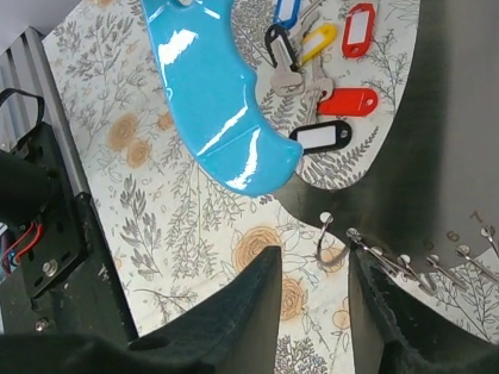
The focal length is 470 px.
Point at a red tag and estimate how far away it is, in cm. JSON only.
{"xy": [350, 101], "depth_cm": 33.2}
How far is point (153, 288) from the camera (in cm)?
35.6
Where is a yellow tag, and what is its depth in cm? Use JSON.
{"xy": [316, 41], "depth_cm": 36.9}
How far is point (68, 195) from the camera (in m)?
0.435
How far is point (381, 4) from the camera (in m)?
0.355
